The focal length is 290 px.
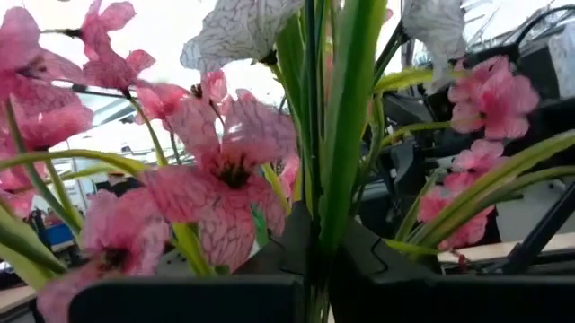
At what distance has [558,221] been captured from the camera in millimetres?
474

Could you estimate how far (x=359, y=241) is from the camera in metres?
0.073

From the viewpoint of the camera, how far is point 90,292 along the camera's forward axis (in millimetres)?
35

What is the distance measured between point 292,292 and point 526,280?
0.029 metres

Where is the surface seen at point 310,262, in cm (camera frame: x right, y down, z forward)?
(0.5, 2.3, 6.9)

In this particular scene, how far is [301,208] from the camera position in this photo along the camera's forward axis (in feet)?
0.325

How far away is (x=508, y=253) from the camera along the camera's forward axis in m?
0.519

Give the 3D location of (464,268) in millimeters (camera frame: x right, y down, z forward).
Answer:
(331, 199, 548)

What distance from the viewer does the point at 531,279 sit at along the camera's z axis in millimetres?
35

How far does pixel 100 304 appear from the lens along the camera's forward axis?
36 millimetres

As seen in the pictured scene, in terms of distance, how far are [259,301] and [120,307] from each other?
1.7 centimetres

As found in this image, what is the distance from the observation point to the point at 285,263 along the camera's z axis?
0.205 feet

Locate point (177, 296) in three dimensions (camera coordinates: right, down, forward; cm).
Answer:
(-1.4, 1.6, 3.5)

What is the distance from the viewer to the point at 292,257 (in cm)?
6.5
